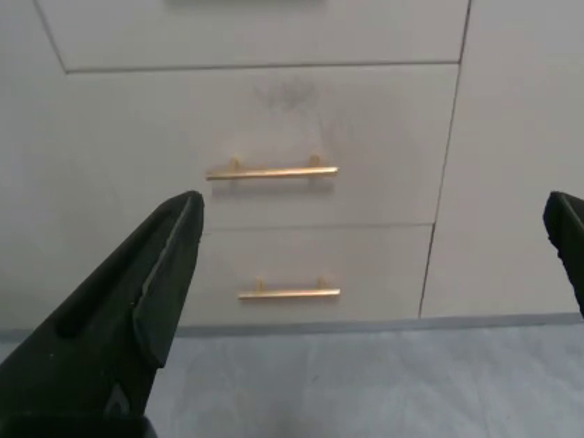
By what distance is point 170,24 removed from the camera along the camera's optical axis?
0.440 metres

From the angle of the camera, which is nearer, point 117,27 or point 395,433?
point 117,27

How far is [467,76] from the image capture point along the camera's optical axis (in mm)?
457

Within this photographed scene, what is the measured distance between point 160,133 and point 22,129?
149 millimetres

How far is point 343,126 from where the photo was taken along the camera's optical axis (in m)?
0.507

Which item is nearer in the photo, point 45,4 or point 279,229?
point 45,4

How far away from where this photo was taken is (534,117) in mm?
486

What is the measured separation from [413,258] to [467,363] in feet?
0.722

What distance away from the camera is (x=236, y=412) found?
72.4 centimetres

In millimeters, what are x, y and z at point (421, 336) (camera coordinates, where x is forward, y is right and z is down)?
(771, 225, 204)

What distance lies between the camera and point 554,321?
29.68 inches

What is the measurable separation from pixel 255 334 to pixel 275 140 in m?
0.412

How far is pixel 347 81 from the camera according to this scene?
0.470 meters

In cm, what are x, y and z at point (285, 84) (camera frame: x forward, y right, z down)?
(47.6, -0.6, -14.0)

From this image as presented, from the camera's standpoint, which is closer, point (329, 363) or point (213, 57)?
point (213, 57)

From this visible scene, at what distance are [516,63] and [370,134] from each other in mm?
170

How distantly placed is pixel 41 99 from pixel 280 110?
25.0cm

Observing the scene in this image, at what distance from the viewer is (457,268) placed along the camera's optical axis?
2.213ft

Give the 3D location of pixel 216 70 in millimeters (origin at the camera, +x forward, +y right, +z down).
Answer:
(470, -75, -151)

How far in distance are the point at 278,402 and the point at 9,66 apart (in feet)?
1.852

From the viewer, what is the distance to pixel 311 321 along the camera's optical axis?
782mm
